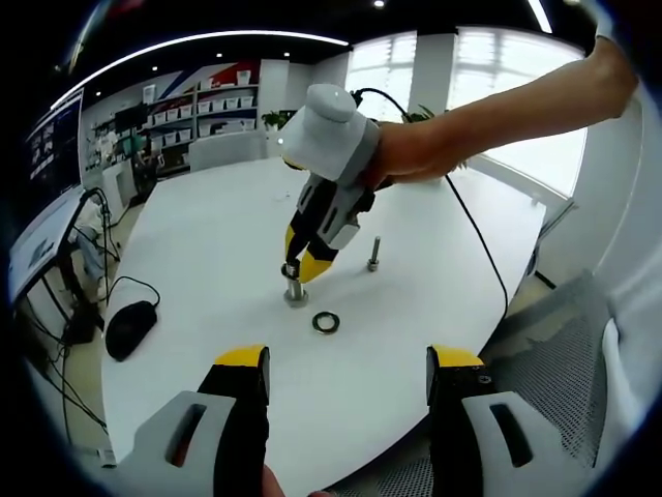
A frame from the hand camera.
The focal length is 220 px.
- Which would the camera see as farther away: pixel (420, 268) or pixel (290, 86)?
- Pixel (290, 86)
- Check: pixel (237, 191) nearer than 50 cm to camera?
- No
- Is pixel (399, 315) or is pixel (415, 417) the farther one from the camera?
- Pixel (399, 315)
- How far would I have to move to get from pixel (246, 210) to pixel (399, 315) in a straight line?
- 45.0 cm
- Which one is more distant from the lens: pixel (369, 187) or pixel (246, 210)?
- Pixel (246, 210)
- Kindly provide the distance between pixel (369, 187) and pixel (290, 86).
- 529.6 cm
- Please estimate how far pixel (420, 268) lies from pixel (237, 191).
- 60.1 cm
